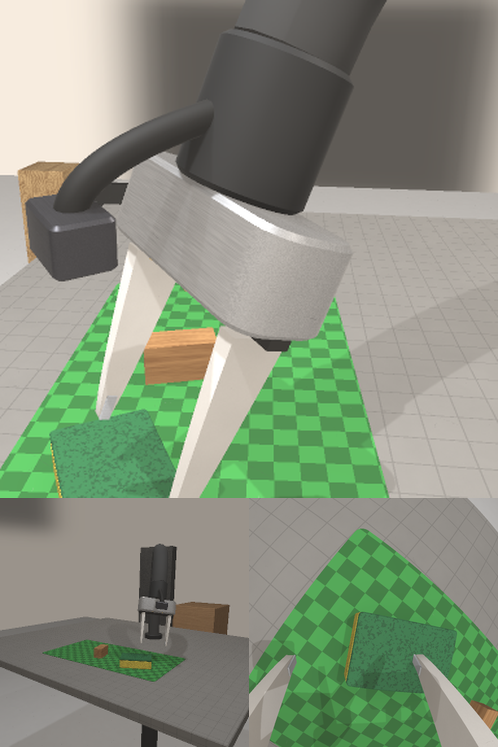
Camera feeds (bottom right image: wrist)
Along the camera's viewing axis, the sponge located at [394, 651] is 7in out.
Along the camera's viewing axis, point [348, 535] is 8in out.
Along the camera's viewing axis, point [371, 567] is 8in out.
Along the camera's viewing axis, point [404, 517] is 9in out.
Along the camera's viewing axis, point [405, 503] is 9in out.
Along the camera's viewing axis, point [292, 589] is 7in out.
